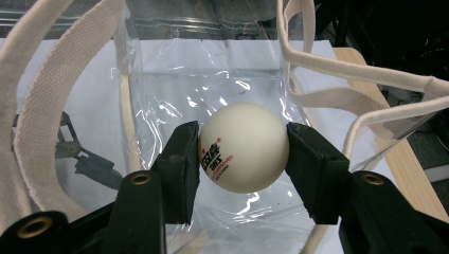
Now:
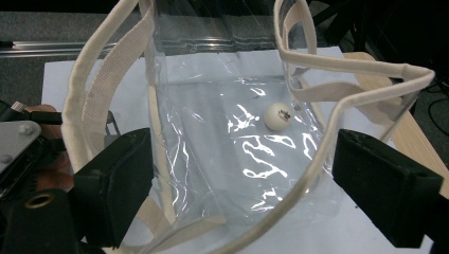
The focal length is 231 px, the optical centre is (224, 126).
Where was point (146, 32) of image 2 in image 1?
[115, 12]
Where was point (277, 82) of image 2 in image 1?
[267, 77]
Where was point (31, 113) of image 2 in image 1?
moved
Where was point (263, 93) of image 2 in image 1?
[250, 88]
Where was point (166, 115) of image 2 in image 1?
[141, 112]
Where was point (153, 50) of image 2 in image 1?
[124, 34]
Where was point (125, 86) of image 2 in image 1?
[91, 74]
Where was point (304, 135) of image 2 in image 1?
hidden
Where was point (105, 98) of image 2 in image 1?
[56, 101]
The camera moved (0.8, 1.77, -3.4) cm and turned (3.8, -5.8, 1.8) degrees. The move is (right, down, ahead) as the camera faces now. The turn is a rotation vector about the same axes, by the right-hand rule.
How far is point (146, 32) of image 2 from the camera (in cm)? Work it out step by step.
In image 1: (115, 12)
Lens distortion: small
Corrected for the turn = (115, 12) rotated by (-3.8, 5.8, -1.8) degrees = (142, 37)
Parallax in y = 37 − 32 = 5 px, too small to triangulate
Estimated depth ≈ 18.1 cm
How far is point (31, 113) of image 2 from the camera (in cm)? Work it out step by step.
In image 1: it moved, so can't triangulate
Estimated depth ≈ 17.1 cm
